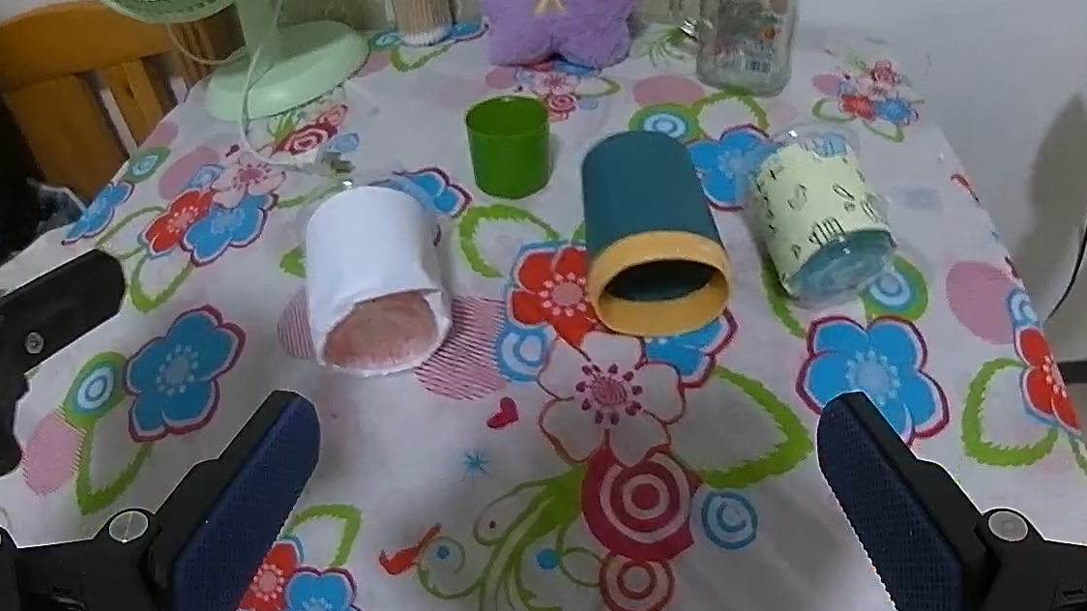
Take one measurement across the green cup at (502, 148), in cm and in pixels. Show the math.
True size ≈ 4.9 cm
Edge pixels: (469, 153), (549, 141)
Size in the image = sqrt((549 - 469)^2 + (153 - 141)^2) = 81 px
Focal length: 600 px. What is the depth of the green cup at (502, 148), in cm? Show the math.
Distance = focal length * true size / size in the image = 600 * 4.9 / 81 = 36.3 cm
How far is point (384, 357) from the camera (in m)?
0.28
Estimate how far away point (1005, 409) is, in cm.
23.1
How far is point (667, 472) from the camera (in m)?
0.23
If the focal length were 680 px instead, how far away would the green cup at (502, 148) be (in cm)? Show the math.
Distance = focal length * true size / size in the image = 680 * 4.9 / 81 = 41.1 cm
